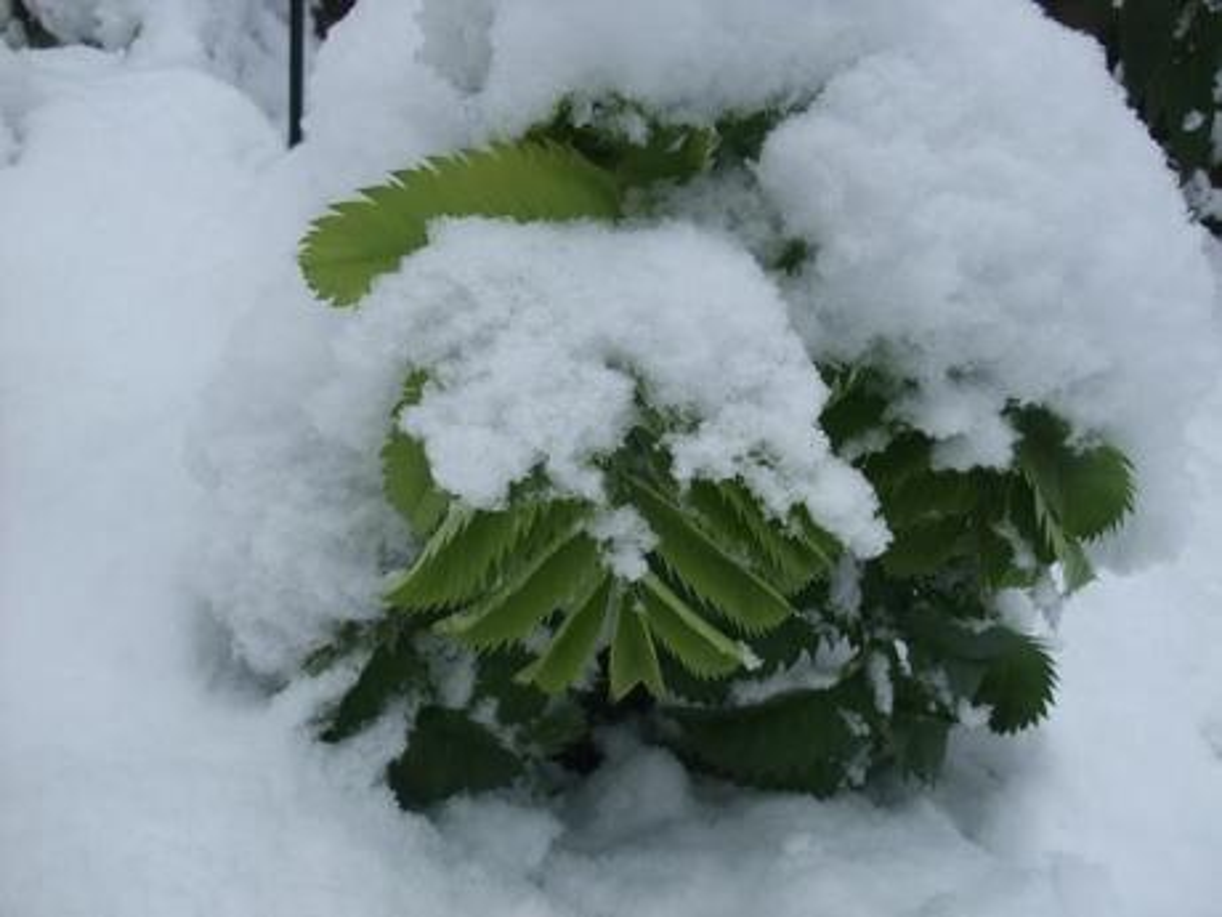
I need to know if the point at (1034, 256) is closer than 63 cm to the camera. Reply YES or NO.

NO

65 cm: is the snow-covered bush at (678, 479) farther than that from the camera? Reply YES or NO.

YES

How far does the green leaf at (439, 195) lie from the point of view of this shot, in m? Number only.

1.097

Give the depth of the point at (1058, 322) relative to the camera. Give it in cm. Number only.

113.3

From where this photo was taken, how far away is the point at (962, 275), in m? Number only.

1.118

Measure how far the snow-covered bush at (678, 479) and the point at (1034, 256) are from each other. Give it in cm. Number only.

24.4

